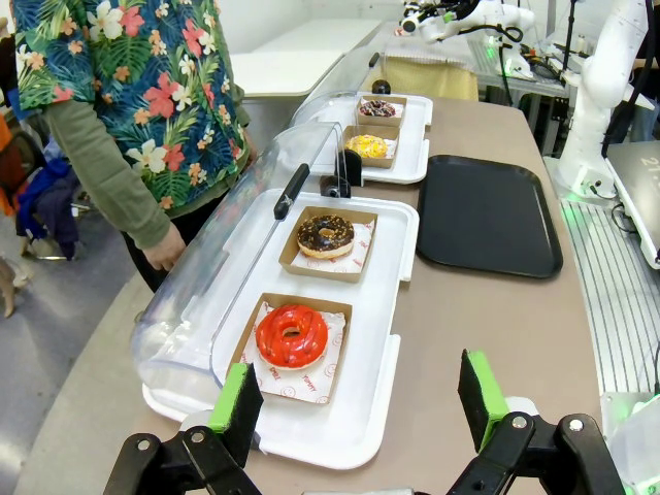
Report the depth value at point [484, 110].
Approximately 100.2 centimeters.

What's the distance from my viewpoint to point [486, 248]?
Approximately 60.0 centimeters.

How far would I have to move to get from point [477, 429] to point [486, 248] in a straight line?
Approximately 54.4 centimeters.

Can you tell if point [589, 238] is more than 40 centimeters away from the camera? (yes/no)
Yes.

